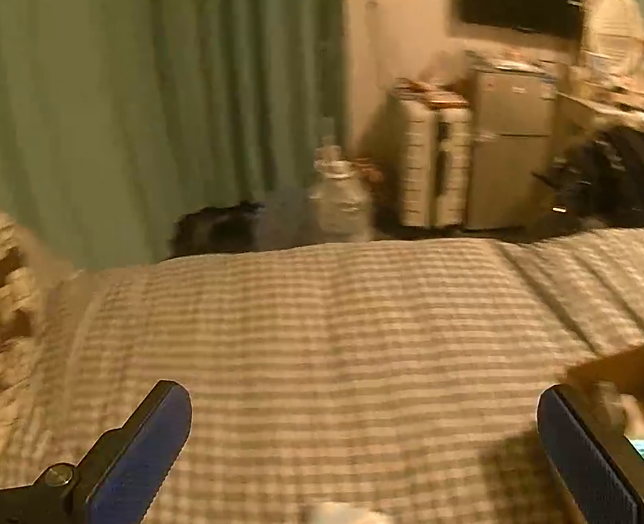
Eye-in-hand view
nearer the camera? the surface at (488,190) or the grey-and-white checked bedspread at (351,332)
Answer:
The grey-and-white checked bedspread at (351,332) is nearer.
